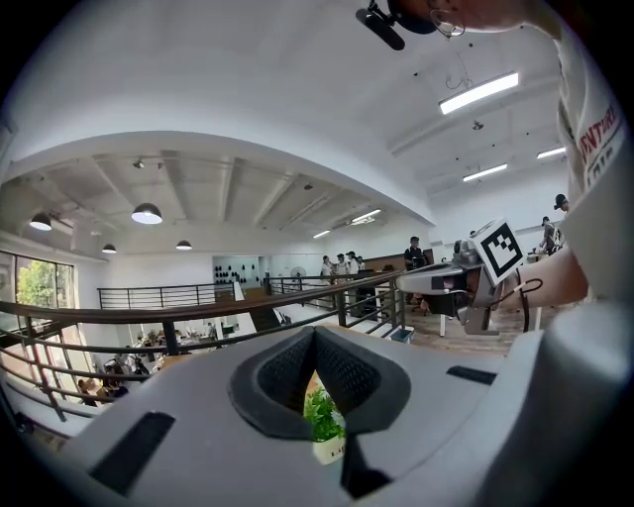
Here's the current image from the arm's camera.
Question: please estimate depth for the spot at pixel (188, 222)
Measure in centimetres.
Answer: Looks like 459.3 centimetres.

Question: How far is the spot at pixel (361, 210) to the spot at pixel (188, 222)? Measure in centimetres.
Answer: ~649.9 centimetres

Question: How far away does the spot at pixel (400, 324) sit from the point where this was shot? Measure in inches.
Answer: About 74.9 inches from the camera.

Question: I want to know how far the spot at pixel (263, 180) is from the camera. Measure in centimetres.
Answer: 371.9 centimetres or so.

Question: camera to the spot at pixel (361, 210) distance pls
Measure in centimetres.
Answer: Close to 525.3 centimetres.

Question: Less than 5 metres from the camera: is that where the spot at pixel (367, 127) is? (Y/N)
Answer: Y

